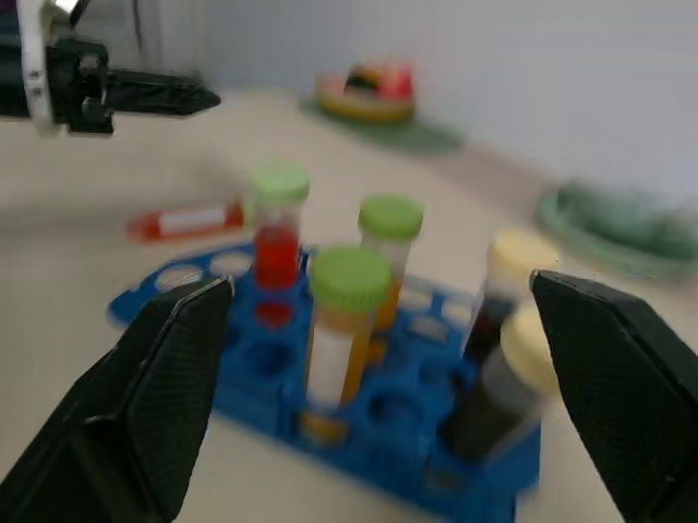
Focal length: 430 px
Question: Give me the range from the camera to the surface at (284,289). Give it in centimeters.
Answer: 28.6 centimeters

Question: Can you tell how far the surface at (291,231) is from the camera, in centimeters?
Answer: 26.7 centimeters

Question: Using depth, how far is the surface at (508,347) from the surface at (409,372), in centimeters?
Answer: 9.3 centimeters

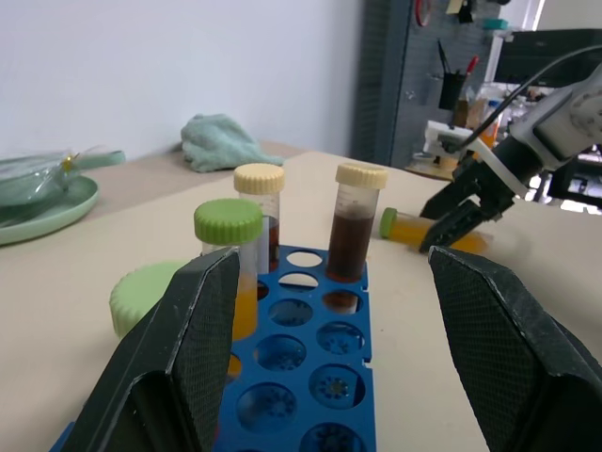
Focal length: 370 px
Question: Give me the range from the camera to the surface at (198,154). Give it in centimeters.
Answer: 62.3 centimeters

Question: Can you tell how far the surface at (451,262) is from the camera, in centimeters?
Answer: 9.2 centimeters

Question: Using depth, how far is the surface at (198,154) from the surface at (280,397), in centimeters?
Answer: 51.8 centimeters

